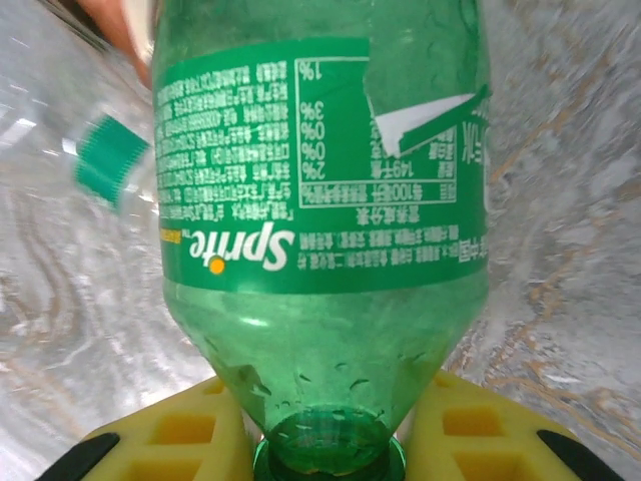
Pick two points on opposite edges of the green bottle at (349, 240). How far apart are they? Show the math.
Physical span ≈ 5.5 cm
Opposite edges: (162, 240), (486, 240)
Span in the image = 486 - 162 = 324 px
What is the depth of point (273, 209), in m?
0.053
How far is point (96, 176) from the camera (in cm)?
12.5
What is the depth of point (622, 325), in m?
0.130
